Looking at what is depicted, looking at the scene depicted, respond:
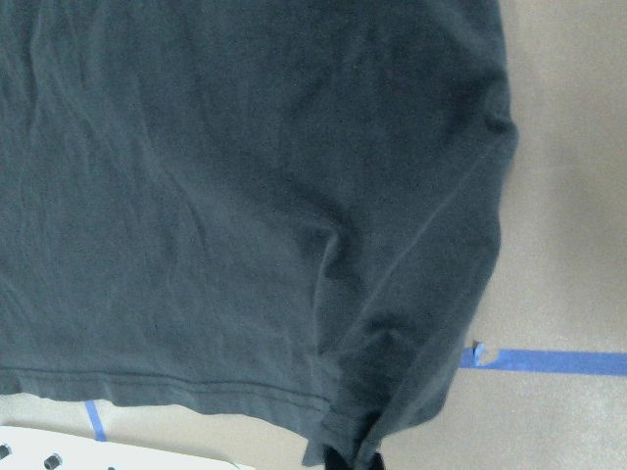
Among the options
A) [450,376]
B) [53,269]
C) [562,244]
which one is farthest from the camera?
[53,269]

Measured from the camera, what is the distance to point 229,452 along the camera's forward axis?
272 millimetres

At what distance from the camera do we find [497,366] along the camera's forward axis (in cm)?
19.3

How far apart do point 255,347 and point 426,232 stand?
4.32 inches

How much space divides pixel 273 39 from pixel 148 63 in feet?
0.219

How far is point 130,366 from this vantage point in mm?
280

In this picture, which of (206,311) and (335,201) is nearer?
(335,201)

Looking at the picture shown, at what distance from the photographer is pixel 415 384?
175 mm

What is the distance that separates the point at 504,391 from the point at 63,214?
0.836ft

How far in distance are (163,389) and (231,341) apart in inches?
2.73

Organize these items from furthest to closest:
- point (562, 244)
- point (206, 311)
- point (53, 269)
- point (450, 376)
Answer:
1. point (53, 269)
2. point (206, 311)
3. point (450, 376)
4. point (562, 244)

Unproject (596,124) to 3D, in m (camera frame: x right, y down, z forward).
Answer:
(0.098, -0.038, 0.157)

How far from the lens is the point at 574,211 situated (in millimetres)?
167

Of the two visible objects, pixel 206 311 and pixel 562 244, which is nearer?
pixel 562 244

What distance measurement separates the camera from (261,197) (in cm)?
21.1

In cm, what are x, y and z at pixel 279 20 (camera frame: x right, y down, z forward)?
(-1.5, -8.9, 18.9)

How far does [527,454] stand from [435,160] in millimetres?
136

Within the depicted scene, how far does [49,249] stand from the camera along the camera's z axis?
0.281 meters

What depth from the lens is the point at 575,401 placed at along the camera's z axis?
0.606 feet

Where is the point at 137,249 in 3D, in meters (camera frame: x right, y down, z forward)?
(-0.099, 0.009, 0.253)

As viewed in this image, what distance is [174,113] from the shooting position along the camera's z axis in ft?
0.715

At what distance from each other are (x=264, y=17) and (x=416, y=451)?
0.696ft

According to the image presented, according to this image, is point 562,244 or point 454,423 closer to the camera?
point 562,244
